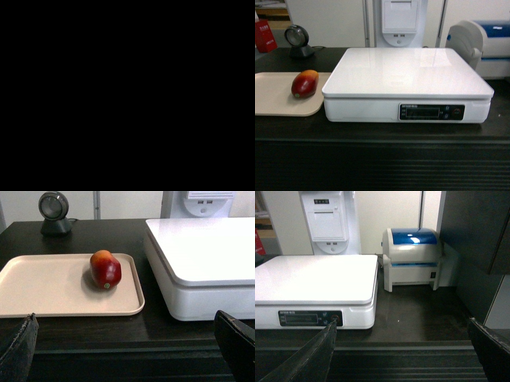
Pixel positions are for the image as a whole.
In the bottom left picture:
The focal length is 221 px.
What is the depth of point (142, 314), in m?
0.382
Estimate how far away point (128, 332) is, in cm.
34.9
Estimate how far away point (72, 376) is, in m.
0.355
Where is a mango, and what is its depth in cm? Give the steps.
Pixel: (105, 270)
Opposite edges: (91, 271), (121, 266)
Size in pixels = sqrt((121 - 91)**2 + (271 - 266)**2) = 30 px
Actual size ~ 5.9 cm
Depth = focal length * actual size / size in pixels = 221 * 5.9 / 30 = 43.5 cm
